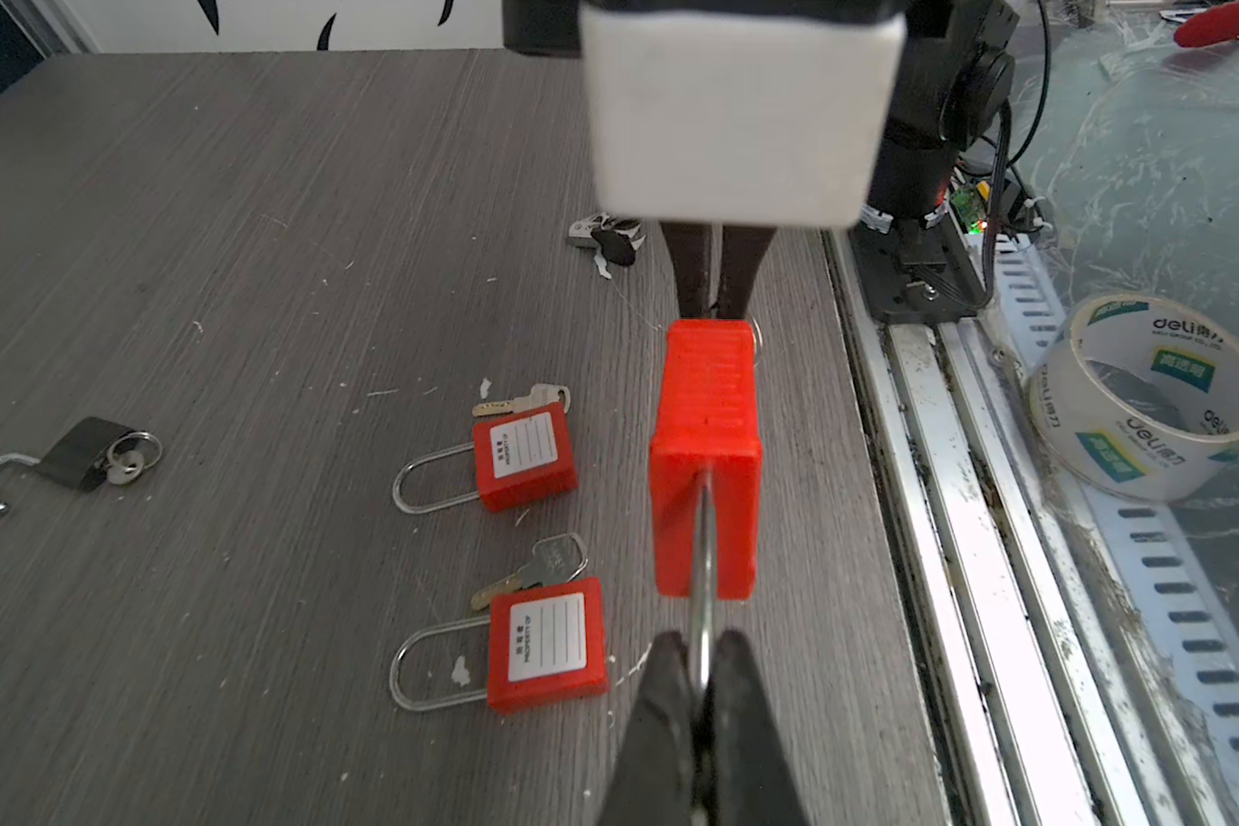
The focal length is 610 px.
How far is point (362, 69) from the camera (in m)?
0.569
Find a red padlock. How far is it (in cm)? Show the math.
Location: (705, 422)
Endpoints: (649, 459), (762, 459)
Apparent span = 762 - 649 = 113 px
Actual span ≈ 2.0 cm
Distance from the camera = focal length * actual span / apparent span = 610 * 2.0 / 113 = 10.8 cm
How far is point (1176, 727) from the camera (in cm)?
23.9
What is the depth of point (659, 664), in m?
0.084
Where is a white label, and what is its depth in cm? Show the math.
Location: (549, 626)
Endpoints: (511, 638), (585, 636)
Apparent span = sqrt((585 - 511)^2 + (638 - 636)^2) = 74 px
Actual span ≈ 3.0 cm
Distance from the camera = focal length * actual span / apparent span = 610 * 3.0 / 74 = 24.7 cm
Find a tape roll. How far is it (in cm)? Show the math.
Location: (1153, 339)
Endpoints: (1097, 484), (1204, 316)
Apparent span = sqrt((1204 - 1097)^2 + (484 - 316)^2) = 199 px
Actual span ≈ 9.8 cm
Distance from the camera = focal length * actual span / apparent span = 610 * 9.8 / 199 = 30.0 cm
